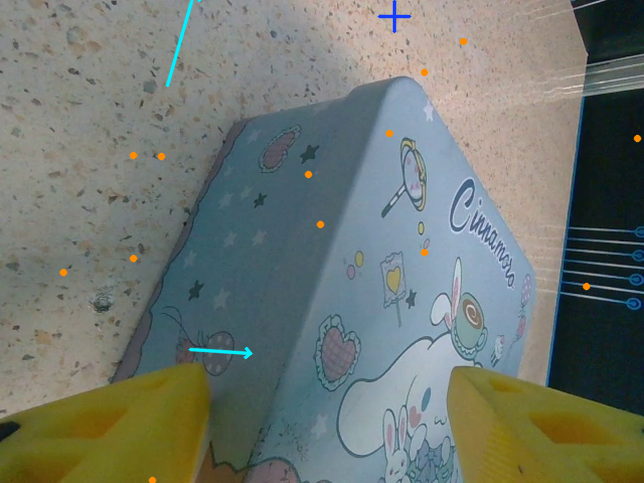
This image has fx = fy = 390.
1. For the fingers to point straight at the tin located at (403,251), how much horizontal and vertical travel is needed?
2.1 centimeters to the right; 1.9 centimeters up
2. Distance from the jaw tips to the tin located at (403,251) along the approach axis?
approx. 3.2 centimeters
